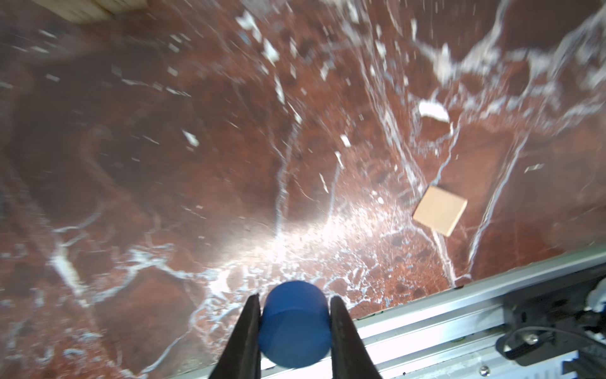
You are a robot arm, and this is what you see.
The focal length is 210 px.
Input: Estimate how far from the lens the blue disc located at (295, 327) is. Answer in inches. Reply in plain English.
Output: It's about 3.2 inches away.
Input: Estimate how far from the lens the spot at pixel (308, 277) is. Answer in inches. Reply in plain English.
Output: It's about 7.3 inches away.
Input: Estimate how far from the lens the spot at pixel (308, 178) is. Answer in inches. Reply in plain English.
Output: It's about 6.8 inches away.
Input: Estimate how far from the lens the spot at pixel (461, 75) is. Answer in inches. Reply in plain English.
Output: It's about 6.6 inches away.
Input: Estimate how far from the lens the spot at pixel (379, 25) is. Answer in inches. Reply in plain English.
Output: It's about 6.2 inches away.
Input: Estimate how far from the lens the spot at pixel (538, 298) is. Answer in inches. Reply in plain English.
Output: It's about 7.6 inches away.
Input: please estimate depth for the spot at pixel (440, 54)
Answer in inches. Reply in plain English.
Output: It's roughly 6.5 inches from the lens.
Input: So how far away from us is the spot at pixel (241, 127) in this picture? Answer in inches. Reply in plain English.
Output: Looks like 6.4 inches.
